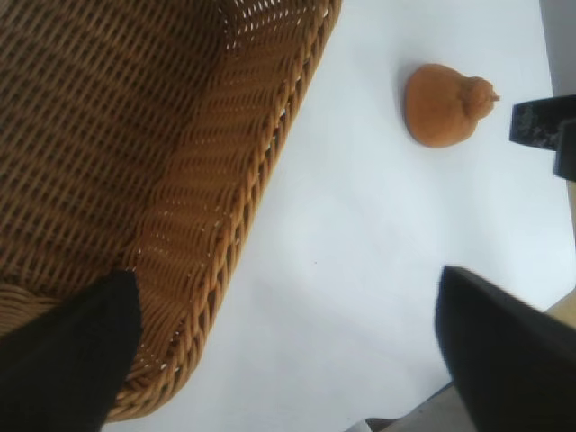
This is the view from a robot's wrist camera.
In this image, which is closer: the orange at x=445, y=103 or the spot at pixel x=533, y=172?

the orange at x=445, y=103

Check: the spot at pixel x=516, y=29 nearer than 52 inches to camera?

yes

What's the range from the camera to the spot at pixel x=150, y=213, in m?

0.297 metres

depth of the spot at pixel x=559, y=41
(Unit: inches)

24.9 inches

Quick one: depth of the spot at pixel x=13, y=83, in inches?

10.5 inches

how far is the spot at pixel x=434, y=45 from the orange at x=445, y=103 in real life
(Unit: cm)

9.6 centimetres

